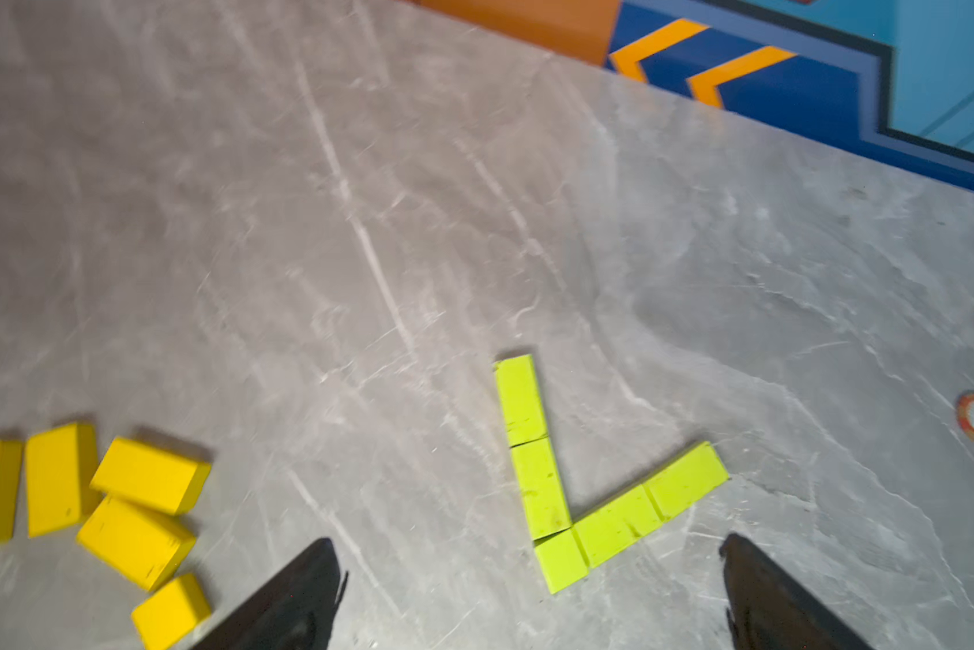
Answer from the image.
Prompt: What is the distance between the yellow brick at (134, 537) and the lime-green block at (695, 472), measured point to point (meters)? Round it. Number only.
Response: 0.39

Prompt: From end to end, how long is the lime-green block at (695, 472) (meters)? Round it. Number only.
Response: 0.06

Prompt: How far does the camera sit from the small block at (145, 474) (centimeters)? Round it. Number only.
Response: 26

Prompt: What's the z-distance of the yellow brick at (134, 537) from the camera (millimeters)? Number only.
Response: 254

